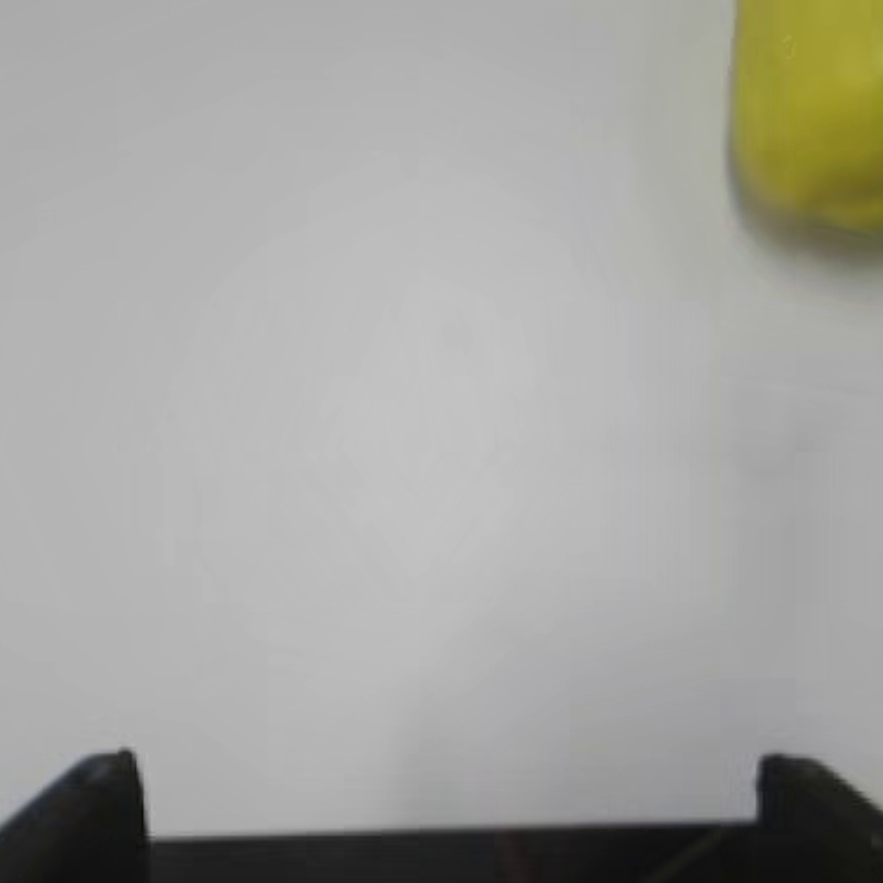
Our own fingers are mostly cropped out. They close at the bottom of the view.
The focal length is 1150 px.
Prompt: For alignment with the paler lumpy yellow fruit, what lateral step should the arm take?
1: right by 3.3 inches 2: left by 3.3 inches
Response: 1

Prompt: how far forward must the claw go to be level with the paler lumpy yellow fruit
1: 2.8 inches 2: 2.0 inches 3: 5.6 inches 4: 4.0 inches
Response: 3

